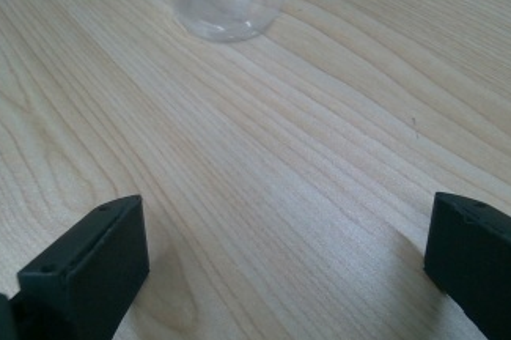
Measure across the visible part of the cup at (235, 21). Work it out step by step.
True size ≈ 4.2 cm
Edges: (180, 21), (272, 21)
Apparent size = 272 − 180 = 92 px
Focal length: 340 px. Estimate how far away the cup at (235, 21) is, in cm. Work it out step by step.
Distance = focal length × true size ÷ apparent size = 340 × 4.2 ÷ 92 = 15.5 cm
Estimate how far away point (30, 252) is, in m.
0.11
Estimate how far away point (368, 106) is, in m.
0.13
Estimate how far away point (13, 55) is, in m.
0.14
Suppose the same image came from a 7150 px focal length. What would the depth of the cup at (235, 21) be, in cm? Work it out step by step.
Distance = focal length × true size ÷ apparent size = 7150 × 4.2 ÷ 92 = 326.4 cm
